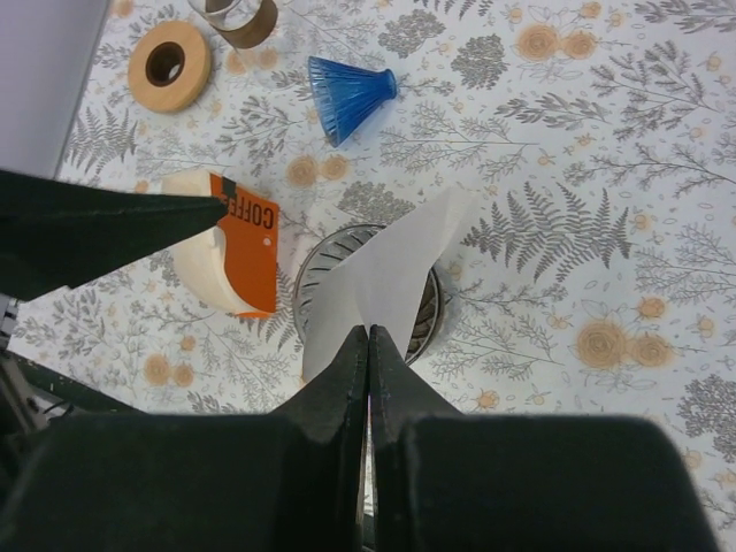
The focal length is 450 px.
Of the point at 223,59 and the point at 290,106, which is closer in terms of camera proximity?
the point at 290,106

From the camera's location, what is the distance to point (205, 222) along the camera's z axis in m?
0.172

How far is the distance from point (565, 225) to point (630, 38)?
0.197 metres

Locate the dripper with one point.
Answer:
[431, 308]

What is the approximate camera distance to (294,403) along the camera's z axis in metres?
0.086

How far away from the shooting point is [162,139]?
59.4 cm

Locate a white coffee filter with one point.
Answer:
(385, 276)

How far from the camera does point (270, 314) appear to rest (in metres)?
0.515

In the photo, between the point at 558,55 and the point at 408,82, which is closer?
the point at 558,55

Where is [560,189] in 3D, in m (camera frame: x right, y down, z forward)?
(0.186, -0.091, 0.445)

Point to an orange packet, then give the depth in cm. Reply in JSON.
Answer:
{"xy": [245, 237], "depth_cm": 47.6}

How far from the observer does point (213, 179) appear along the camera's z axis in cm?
41.9

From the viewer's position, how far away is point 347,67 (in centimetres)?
46.1

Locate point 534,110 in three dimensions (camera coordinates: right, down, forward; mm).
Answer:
(166, -175, 460)

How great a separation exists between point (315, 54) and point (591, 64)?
30.8cm

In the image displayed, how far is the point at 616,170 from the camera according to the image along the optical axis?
1.415ft

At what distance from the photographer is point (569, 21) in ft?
1.504

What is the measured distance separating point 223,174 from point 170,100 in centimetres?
11.7

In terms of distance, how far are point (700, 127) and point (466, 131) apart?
21.6cm

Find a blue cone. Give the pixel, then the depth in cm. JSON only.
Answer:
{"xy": [346, 98], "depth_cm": 45.3}

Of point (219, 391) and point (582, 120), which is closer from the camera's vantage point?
point (582, 120)
